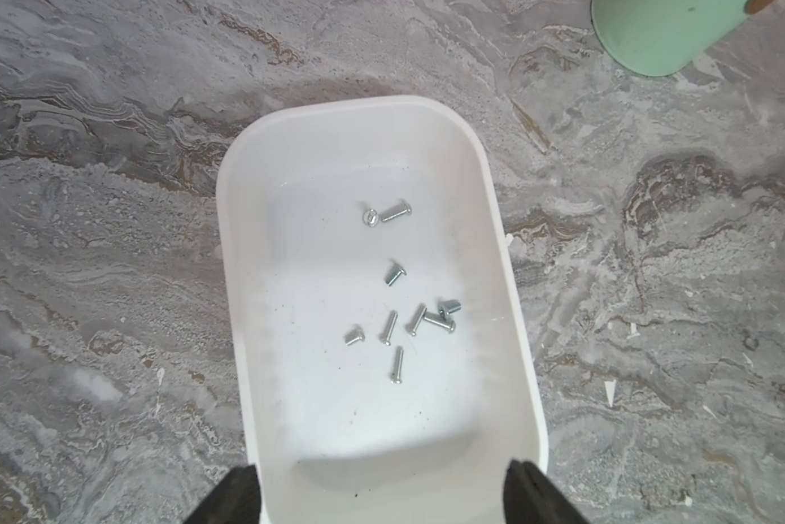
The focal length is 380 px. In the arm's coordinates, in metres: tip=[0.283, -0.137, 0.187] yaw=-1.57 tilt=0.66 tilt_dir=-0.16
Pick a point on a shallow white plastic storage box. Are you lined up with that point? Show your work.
Shallow white plastic storage box: pixel (382, 459)
Going straight down, the gripper lands at: (352, 386)
Offset right in the image ≈ 0.021 m
Offset up in the image ≈ -0.045 m
Image right, in the arm's axes = (cos(yaw), sin(yaw)) = (cos(-1.57), sin(-1.57)) = (0.001, -1.000)
Image up, in the arm's axes = (-sin(yaw), cos(yaw)) = (1.000, 0.001)
Move = offset right × image right + offset up × image up = 0.021 × (0.001, -1.000) + (-0.045) × (1.000, 0.001) = (-0.045, -0.021) m
Target = tip + move = (0.283, -0.137) + (-0.045, -0.021) = (0.238, -0.158) m
Length of the move = √((-0.045)² + (-0.021)²) = 0.050 m
Lined up (within 0.02 m)? 0.050 ≥ 0.02, so no
